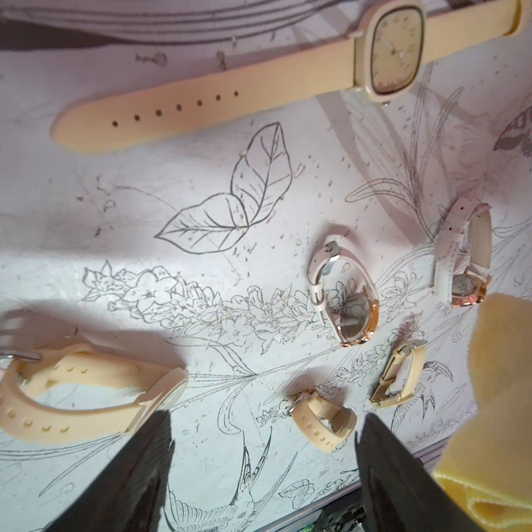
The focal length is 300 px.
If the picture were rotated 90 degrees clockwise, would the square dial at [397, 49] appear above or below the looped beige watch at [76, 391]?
below

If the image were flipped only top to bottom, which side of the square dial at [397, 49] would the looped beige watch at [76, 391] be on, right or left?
left

